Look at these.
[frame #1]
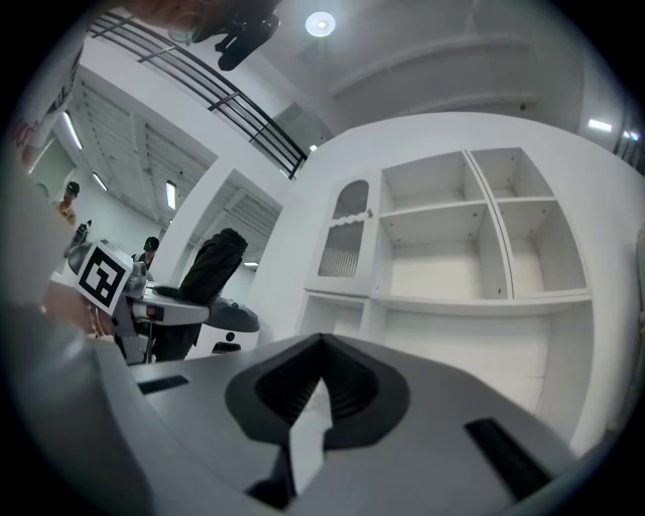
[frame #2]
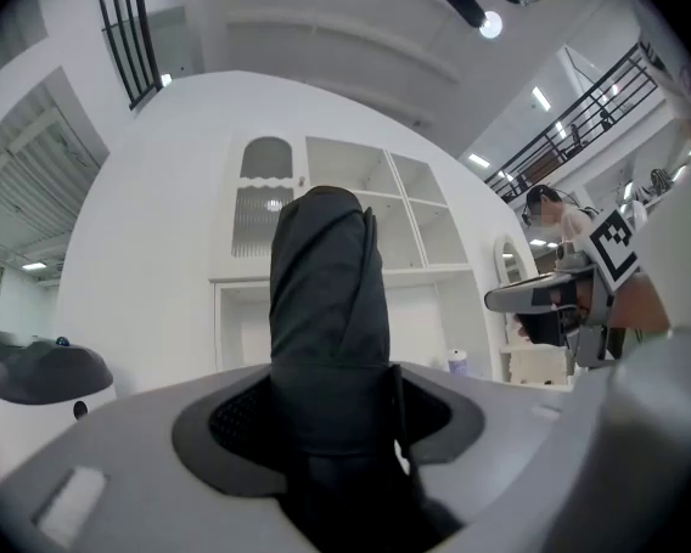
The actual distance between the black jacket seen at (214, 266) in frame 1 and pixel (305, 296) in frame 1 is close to 46.7 cm.
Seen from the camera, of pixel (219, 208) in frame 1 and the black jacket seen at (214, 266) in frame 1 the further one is pixel (219, 208) in frame 1.
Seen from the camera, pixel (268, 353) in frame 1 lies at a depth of 7.7 cm.
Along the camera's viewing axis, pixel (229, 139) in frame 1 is 134.0 cm out.
